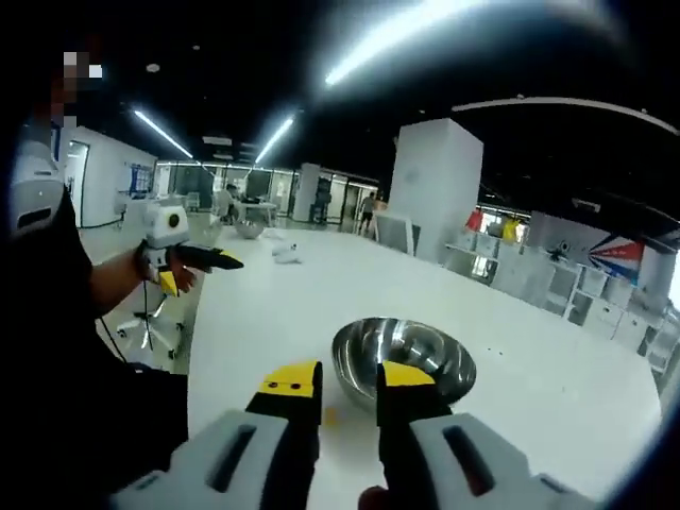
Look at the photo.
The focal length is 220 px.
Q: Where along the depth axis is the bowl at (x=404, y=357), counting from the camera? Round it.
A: In this image, the depth of the bowl at (x=404, y=357) is roughly 0.3 m.
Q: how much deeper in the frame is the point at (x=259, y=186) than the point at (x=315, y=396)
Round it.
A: Compared with the point at (x=315, y=396), the point at (x=259, y=186) is farther from the lens by 6.2 m.
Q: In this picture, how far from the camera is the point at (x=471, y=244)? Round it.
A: Measured from the camera, the point at (x=471, y=244) is 2.5 m away.
